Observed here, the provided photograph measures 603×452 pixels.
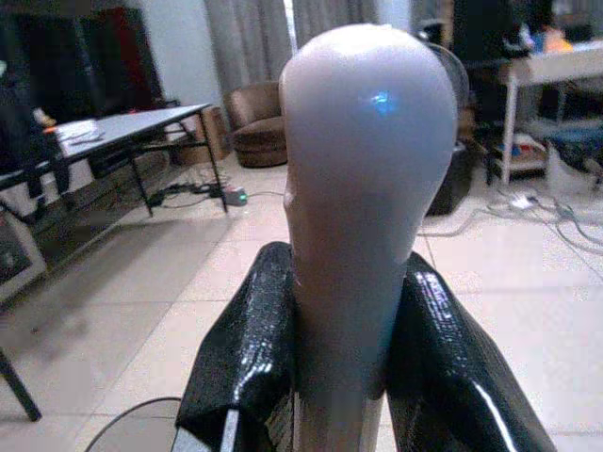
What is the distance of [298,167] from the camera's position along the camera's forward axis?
0.199 feet

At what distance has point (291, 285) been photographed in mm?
69

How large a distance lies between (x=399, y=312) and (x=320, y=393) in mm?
23

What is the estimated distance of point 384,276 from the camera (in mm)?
62

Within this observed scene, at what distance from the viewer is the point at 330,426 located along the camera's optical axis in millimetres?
82

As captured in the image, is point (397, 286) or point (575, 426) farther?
point (575, 426)

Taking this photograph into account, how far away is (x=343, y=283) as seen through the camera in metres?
0.062

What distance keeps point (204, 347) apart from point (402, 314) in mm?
36

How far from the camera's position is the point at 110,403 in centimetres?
104.0

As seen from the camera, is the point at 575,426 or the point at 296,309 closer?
the point at 296,309

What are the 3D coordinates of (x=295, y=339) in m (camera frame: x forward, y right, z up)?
(0.070, -0.002, -0.021)

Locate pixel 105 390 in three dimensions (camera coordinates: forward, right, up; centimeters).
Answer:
(108.5, -56.3, -46.4)

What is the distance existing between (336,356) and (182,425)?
28 mm

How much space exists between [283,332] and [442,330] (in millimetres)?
26

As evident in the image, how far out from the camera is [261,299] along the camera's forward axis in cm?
6.4

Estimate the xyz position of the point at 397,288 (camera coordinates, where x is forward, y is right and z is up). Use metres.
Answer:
(0.065, 0.016, -0.011)

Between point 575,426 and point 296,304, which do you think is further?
point 575,426

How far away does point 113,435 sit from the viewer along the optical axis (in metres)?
0.707

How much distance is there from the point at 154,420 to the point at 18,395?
20.89 inches

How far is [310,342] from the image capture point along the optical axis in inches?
2.79
